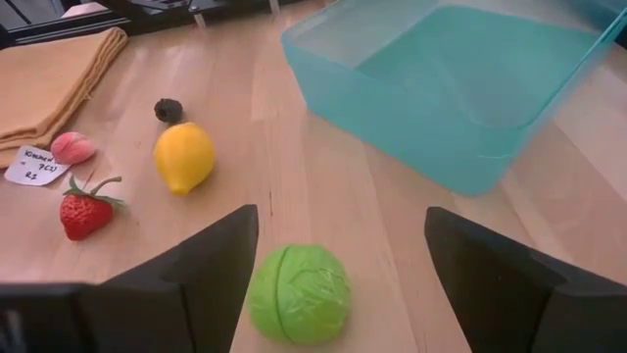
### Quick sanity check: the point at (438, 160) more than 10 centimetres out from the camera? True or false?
true

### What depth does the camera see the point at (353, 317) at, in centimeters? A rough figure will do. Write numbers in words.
seventeen centimetres

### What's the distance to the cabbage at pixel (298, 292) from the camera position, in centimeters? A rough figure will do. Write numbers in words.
fifteen centimetres

